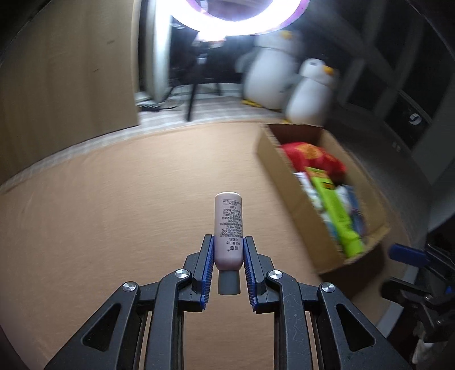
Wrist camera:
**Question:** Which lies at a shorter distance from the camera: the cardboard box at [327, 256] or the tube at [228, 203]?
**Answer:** tube

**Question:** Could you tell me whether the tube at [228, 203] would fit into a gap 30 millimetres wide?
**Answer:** yes

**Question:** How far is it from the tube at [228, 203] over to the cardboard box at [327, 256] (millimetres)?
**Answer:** 166

